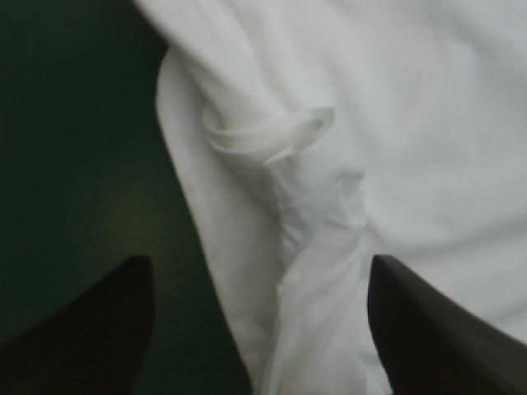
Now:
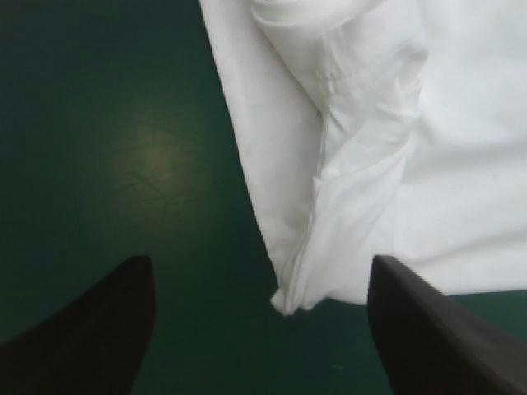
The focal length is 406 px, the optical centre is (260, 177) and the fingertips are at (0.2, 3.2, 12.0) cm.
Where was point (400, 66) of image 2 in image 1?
[341, 184]
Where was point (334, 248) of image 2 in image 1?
[302, 352]
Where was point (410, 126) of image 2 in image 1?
[358, 233]
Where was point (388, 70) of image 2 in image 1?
[329, 192]
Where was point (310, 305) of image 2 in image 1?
out of view
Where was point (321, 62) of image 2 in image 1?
[269, 186]
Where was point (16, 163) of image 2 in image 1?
out of view
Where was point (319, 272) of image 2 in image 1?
[290, 377]
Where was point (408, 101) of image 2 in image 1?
[353, 212]
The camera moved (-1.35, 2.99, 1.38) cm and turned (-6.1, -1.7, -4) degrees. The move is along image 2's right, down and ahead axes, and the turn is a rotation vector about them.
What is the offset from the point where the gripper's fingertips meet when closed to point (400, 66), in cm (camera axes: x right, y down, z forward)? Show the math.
Match in image 1: (341, 184)
Lens distortion: small
Corrected for the turn = (341, 184) rotated by (6.1, 1.7, 4) degrees = (355, 147)
Shift in y = 147 − 66 = 81 px
Pixels from centre = 147 − 177 = -30 px
Depth = (focal length × move down − pixels from centre × move ahead) ÷ shift = (406 × 2.99 − (-30) × 1.38) ÷ 81 = (1213.94 − (-41.4)) ÷ 81 = 1255.34 ÷ 81 = 15.5 cm
Right of the camera = (x − centre x) × depth ÷ focal length = (400 − 260) × 15.5 ÷ 406 = 5.3 cm
Down from the camera = (y − centre y) × depth ÷ focal length = (66 − 177) × 15.5 ÷ 406 = -4.2 cm
From the fingertips = (right, down, depth) − fingertips = (5.3, -4.2, 15.5) − (0.2, 3.2, 12.0) = (5.1, -7.4, 3.5) cm
Is that point where the fingertips would close? no
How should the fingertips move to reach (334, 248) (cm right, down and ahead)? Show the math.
Match in image 1: (302, 352)
Lens distortion: small
Corrected for the turn = (302, 352) rotated by (6.1, 1.7, 4) degrees = (302, 306)
Shift in y = 306 − 248 = 58 px
Pixels from centre = 306 − 177 = 129 px
Depth = (focal length × move down − pixels from centre × move ahead) ÷ shift = (406 × 2.99 − 129 × 1.38) ÷ 58 = (1213.94 − 178.02) ÷ 58 = 1035.92 ÷ 58 = 17.9 cm
Right of the camera = (x − centre x) × depth ÷ focal length = (334 − 260) × 17.9 ÷ 406 = 3.3 cm
Down from the camera = (y − centre y) × depth ÷ focal length = (248 − 177) × 17.9 ÷ 406 = 3.1 cm
From the fingertips = (right, down, depth) − fingertips = (3.3, 3.1, 17.9) − (0.2, 3.2, 12.0) = (3.1, -0.1, 5.9) cm
Is that point where the fingertips would close? no
